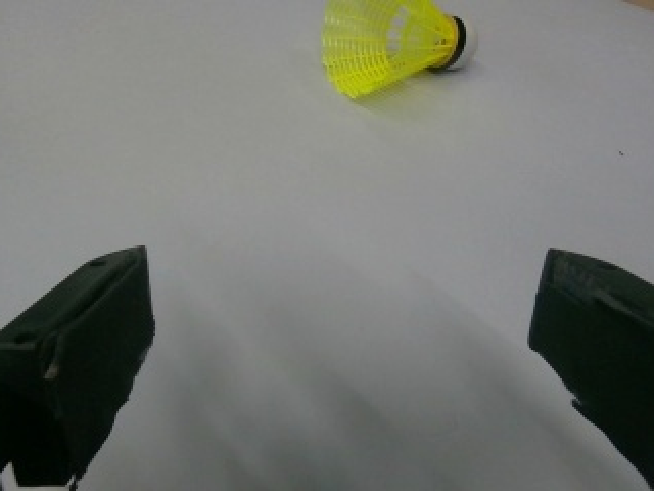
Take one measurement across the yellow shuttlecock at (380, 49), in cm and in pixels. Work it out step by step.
True size ≈ 8.3 cm
Opposite edges: (323, 49), (475, 49)
Apparent size = 475 − 323 = 152 px
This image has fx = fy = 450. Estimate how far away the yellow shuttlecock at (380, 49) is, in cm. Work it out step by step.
Distance from the camera = focal length × true size ÷ apparent size = 450 × 8.3 ÷ 152 = 24.6 cm
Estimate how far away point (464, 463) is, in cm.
12.5
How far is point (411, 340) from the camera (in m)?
0.148
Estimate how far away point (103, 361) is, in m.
0.073
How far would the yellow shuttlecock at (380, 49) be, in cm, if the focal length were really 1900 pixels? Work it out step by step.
Distance from the camera = focal length × true size ÷ apparent size = 1900 × 8.3 ÷ 152 = 103.8 cm
